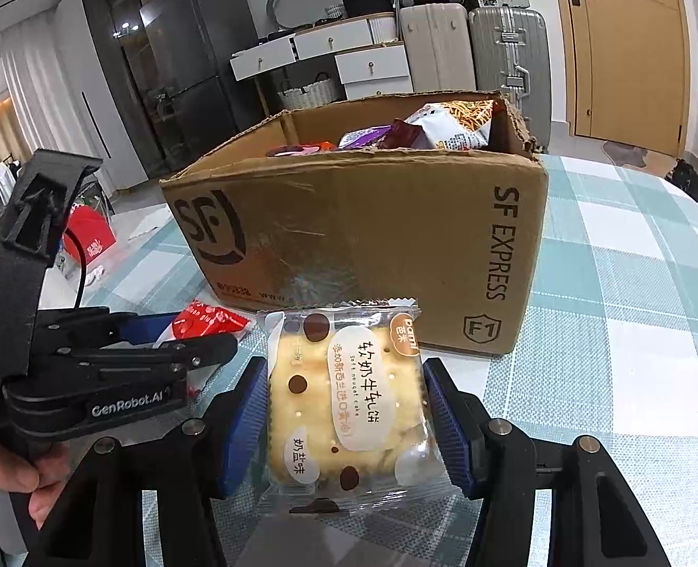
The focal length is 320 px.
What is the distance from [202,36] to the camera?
1.442 metres

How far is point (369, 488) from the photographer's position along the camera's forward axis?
0.088m

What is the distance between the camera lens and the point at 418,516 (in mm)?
114

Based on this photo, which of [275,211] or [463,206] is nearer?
[463,206]

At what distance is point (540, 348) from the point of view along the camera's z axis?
15.7 cm

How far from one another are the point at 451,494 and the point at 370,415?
6.5 centimetres

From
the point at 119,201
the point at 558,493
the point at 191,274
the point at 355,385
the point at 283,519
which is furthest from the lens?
the point at 119,201

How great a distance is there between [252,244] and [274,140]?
5.60 inches

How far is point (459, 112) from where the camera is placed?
0.548 ft

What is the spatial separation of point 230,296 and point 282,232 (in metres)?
0.088

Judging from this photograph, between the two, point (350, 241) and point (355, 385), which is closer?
point (355, 385)

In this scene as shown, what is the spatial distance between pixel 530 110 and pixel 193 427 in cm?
175.1

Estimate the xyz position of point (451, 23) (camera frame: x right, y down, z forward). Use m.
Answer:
(0.489, -1.224, 1.081)

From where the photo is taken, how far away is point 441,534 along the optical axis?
104mm

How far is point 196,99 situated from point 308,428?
8.033 ft

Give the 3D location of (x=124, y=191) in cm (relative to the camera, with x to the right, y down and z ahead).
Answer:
(-248.2, -102.8, 279.5)

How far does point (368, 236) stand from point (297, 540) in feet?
0.488

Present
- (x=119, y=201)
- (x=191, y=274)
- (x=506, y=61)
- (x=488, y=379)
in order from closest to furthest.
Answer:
1. (x=488, y=379)
2. (x=191, y=274)
3. (x=506, y=61)
4. (x=119, y=201)

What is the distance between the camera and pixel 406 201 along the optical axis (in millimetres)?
119

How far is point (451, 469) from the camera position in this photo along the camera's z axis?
0.074m

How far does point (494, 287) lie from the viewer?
5.14 inches

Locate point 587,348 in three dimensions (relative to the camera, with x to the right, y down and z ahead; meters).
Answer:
(0.140, 0.038, 0.147)

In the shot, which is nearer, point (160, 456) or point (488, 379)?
point (160, 456)
